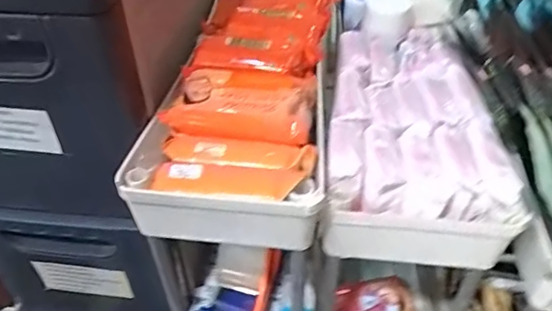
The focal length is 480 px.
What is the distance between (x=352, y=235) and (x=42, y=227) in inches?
10.67

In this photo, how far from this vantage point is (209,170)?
1.062 ft

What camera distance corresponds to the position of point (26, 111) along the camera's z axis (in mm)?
344

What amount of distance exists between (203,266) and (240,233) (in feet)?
0.809

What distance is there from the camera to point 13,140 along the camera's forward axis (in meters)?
0.368

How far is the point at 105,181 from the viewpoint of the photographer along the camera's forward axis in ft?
1.260

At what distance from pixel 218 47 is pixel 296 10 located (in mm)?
93

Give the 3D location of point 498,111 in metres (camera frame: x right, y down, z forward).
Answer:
(0.171, -0.034, 0.374)

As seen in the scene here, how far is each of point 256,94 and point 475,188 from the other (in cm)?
16.6

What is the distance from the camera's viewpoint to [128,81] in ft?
1.062

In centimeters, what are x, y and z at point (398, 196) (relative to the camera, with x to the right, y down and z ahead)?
(8.5, 2.9, 33.6)

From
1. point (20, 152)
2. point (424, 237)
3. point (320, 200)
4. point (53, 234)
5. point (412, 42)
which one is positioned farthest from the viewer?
point (412, 42)

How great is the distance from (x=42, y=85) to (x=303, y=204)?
0.644ft

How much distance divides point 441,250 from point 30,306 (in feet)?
1.521

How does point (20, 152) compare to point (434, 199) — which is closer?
point (434, 199)

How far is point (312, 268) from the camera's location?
20.41 inches

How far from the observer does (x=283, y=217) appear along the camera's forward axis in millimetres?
312

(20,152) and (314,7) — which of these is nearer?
(20,152)

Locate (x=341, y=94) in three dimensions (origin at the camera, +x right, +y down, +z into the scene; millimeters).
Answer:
(55, -51, 409)

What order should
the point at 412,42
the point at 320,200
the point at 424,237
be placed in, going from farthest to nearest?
1. the point at 412,42
2. the point at 424,237
3. the point at 320,200

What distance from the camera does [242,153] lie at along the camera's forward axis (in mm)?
333

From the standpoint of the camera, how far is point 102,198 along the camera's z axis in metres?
0.401

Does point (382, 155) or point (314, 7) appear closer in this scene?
point (382, 155)
